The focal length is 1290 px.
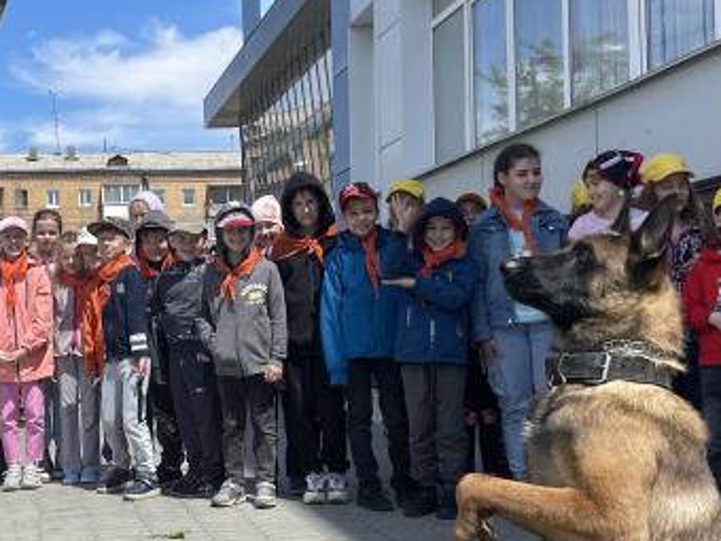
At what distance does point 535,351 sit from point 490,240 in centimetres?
78

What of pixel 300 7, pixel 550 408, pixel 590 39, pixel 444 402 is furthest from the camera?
pixel 300 7

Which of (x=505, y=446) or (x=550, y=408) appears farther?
(x=505, y=446)

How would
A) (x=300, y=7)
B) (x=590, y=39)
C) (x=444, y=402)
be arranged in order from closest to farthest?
(x=444, y=402), (x=590, y=39), (x=300, y=7)

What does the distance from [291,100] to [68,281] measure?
17.3 metres

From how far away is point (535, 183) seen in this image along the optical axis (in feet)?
28.6

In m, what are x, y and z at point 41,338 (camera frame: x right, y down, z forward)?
(-2.60, 0.55, 10.32)

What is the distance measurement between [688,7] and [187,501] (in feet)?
18.3

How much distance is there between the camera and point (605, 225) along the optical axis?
26.8 feet

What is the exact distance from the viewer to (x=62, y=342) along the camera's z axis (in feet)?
34.9

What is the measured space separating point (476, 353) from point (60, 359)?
12.3 ft

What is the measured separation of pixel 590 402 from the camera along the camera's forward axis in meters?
3.57

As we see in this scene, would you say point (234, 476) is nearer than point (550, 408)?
No

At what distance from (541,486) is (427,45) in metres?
14.2

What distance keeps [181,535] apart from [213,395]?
182cm

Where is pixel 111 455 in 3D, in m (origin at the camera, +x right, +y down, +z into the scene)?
(-2.07, 1.54, 10.59)

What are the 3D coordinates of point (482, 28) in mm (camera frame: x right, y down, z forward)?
(1382, -2804, 15625)

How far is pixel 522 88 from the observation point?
14.3m

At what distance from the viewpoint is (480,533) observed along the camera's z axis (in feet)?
11.6

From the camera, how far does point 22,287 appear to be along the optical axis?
1041 cm

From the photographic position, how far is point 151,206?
10.8 meters

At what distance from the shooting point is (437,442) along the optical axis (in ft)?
28.3

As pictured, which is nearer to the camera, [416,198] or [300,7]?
[416,198]
